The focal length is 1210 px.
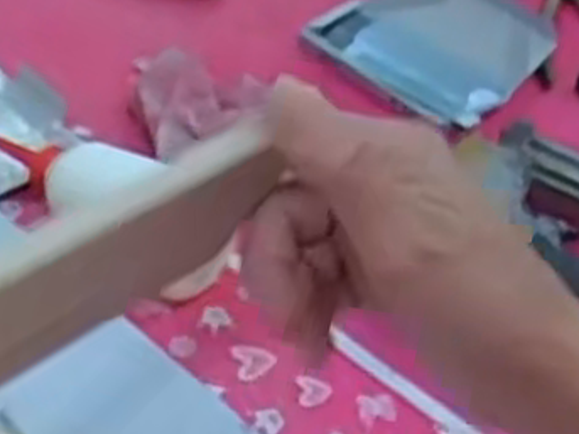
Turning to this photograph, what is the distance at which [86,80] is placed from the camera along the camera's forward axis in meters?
0.799

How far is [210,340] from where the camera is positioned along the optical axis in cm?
63.4

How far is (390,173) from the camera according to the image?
37.4 centimetres

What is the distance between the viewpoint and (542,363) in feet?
1.212

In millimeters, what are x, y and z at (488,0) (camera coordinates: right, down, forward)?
(137, -150, 854)

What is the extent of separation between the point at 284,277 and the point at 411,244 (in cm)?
6.1

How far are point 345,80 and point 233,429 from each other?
0.989 feet

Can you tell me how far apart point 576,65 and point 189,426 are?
0.415 metres

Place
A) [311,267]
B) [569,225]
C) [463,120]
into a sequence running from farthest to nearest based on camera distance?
1. [463,120]
2. [569,225]
3. [311,267]

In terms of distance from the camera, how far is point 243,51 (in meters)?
0.809

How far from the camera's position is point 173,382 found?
1.897 ft

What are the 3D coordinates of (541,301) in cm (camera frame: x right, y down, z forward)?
(7.3, 2.5, 36.8)

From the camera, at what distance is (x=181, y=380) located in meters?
0.582

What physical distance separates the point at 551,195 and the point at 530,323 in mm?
338

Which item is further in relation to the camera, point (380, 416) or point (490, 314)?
point (380, 416)

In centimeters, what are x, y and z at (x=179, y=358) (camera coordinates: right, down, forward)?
(-5.6, 7.3, 62.0)

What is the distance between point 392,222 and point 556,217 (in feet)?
1.161

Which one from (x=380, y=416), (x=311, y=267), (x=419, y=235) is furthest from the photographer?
(x=380, y=416)

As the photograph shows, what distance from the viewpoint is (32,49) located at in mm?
799

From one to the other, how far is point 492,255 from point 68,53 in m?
0.511

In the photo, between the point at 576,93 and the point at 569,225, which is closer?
the point at 569,225

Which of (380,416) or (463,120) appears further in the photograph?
(463,120)

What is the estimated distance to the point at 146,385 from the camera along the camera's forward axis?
0.559 meters
